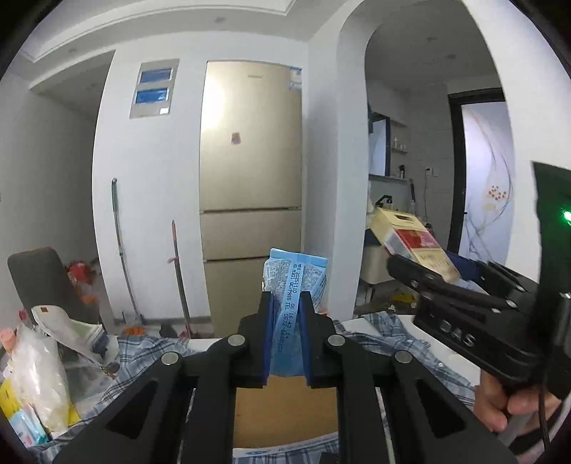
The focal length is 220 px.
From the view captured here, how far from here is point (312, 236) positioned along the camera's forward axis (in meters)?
1.633

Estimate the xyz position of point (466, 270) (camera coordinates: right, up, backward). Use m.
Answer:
(0.161, -0.027, -0.144)

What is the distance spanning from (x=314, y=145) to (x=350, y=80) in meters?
0.559

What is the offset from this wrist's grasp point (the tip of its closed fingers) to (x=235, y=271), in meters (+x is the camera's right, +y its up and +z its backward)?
(-0.257, -0.120, -0.970)

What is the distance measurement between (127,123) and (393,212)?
68.93 inches

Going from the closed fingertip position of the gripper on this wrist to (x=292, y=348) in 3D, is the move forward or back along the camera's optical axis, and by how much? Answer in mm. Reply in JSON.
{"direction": "back", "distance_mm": 20}

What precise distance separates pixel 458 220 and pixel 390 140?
38.09 inches

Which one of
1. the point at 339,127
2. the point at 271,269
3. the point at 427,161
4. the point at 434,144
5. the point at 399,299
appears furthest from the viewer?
the point at 399,299

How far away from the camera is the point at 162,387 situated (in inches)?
1.90

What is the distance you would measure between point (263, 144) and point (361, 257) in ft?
3.169

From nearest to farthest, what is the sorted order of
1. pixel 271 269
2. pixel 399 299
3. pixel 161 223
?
pixel 271 269, pixel 161 223, pixel 399 299

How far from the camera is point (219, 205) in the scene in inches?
39.58

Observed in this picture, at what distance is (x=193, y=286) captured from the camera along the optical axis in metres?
1.547

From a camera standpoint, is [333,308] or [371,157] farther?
[371,157]

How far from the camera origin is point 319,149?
141.8cm

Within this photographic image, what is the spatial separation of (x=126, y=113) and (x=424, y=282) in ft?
6.044

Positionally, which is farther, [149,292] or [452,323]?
[149,292]

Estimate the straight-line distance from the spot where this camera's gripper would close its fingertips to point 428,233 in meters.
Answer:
0.154

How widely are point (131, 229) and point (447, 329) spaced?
171.8 cm

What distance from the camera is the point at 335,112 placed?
1.176 m

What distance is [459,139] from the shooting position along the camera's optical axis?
133.8 centimetres

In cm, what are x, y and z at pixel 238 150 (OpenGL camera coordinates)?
(-22.5, 43.1, -96.9)

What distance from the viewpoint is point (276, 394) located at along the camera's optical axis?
311 millimetres

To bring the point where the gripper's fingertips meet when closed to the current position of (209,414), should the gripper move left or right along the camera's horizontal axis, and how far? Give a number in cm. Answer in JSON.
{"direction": "left", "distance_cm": 2.0}

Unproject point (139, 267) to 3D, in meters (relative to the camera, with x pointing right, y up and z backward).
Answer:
(-1.097, -0.201, -1.381)

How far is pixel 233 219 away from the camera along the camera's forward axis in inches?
40.97

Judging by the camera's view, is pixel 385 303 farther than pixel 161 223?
Yes
